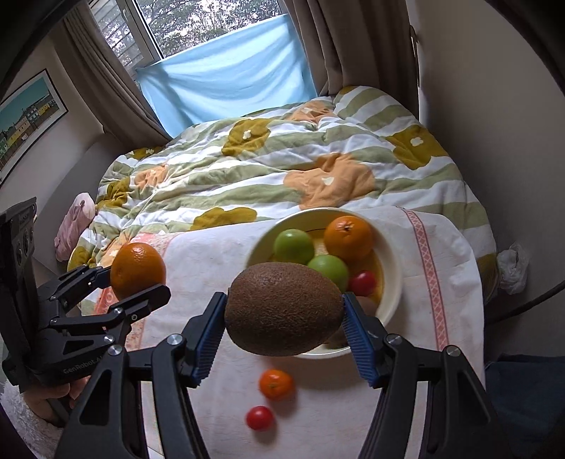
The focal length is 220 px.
**Question:** which is deeper the surface at (107, 269) or the striped flowered quilt @ (268, 166)
**Answer:** striped flowered quilt @ (268, 166)

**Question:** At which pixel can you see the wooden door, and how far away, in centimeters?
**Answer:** not in this picture

**Question:** how far is it the surface at (253, 400) to the small tangerine @ (276, 384)
[centimeters] Number only.
**Answer:** 5.4

**Question:** In terms of distance to the camera, which is greater: the brown kiwi or the surface at (222, 195)?
**Answer:** surface at (222, 195)

